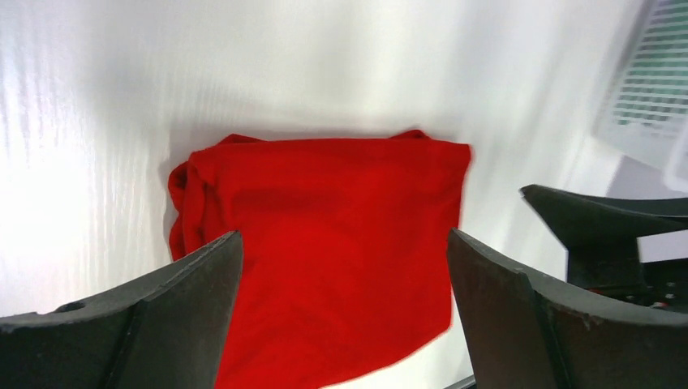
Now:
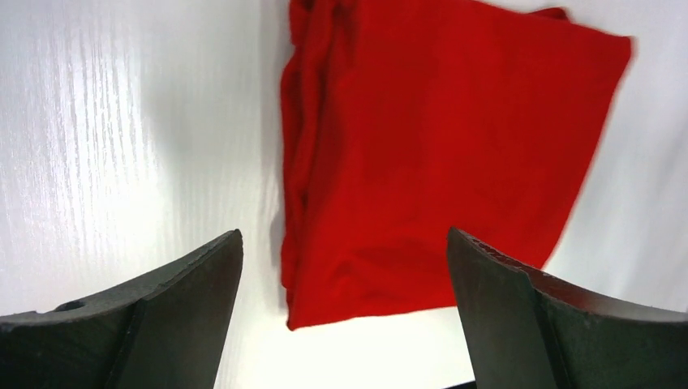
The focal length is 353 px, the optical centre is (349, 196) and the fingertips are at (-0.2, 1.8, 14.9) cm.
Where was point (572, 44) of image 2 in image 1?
[425, 157]
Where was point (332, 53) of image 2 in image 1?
[206, 219]
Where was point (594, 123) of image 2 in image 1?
[447, 212]
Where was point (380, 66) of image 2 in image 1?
[256, 217]
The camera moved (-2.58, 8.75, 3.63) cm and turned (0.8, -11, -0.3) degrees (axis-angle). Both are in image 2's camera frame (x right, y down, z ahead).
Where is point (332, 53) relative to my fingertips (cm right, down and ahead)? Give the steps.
Same point in image 1: (206, 219)
Lens distortion: small
With the camera's turn undone = (206, 219) rotated by (-0.8, 11, 0.3) degrees = (280, 222)
Parallax in y = 222 - 53 = 169 px
Pixels from centre = 222 - 196 = 26 px
Depth = (focal length · move down - pixels from centre · move ahead) / parallax = (353 · 8.75 - 26 · 3.63) / 169 = (3088.75 - 94.38) / 169 = 2994.37 / 169 = 17.7 cm
Right of the camera = (x - centre x) · depth / focal length = (332 - 349) · 17.7 / 353 = -0.9 cm
Down from the camera = (y - centre y) · depth / focal length = (53 - 196) · 17.7 / 353 = -7.2 cm
Offset = (right, down, depth) - fingertips = (-0.9, -7.2, 17.7) - (-0.2, 1.8, 14.9) = (-0.7, -9.0, 2.8) cm
Would the fingertips close on that exact spot? no
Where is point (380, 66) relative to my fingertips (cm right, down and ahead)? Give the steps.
Same point in image 1: (256, 217)
Lens distortion: small
With the camera's turn undone = (256, 217) rotated by (-0.8, 11, 0.3) degrees = (326, 221)
Parallax in y = 221 - 66 = 155 px
Pixels from centre = 221 - 196 = 25 px
Depth = (focal length · move down - pixels from centre · move ahead) / parallax = (353 · 8.75 - 25 · 3.63) / 155 = (3088.75 - 90.75) / 155 = 2998 / 155 = 19.3 cm
Right of the camera = (x - centre x) · depth / focal length = (380 - 349) · 19.3 / 353 = 1.7 cm
Down from the camera = (y - centre y) · depth / focal length = (66 - 196) · 19.3 / 353 = -7.1 cm
Offset = (right, down, depth) - fingertips = (1.7, -7.1, 19.3) - (-0.2, 1.8, 14.9) = (1.9, -8.9, 4.4) cm
Would the fingertips close on that exact spot? no
